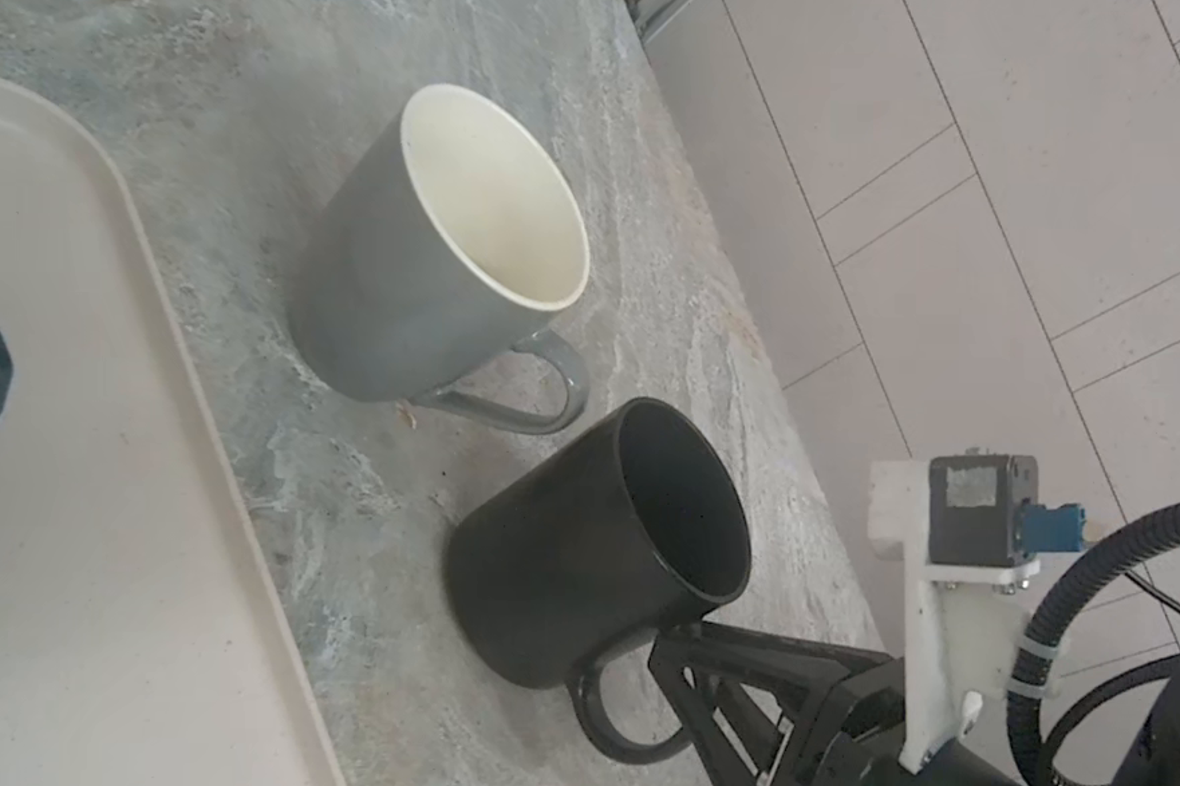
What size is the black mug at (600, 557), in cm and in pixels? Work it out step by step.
Real size ~ 12.2 cm
Edge pixels: (480, 656), (719, 460)
Size in pixels = sqrt((719 - 480)**2 + (656 - 460)**2) = 309 px
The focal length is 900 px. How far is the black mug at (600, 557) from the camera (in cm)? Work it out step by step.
Depth = focal length * real size / size in pixels = 900 * 12.2 / 309 = 35.5 cm
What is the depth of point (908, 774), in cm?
27.7
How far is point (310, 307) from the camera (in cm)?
33.8
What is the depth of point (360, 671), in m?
0.322
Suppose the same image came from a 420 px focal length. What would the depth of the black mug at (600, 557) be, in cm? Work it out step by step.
Depth = focal length * real size / size in pixels = 420 * 12.2 / 309 = 16.6 cm
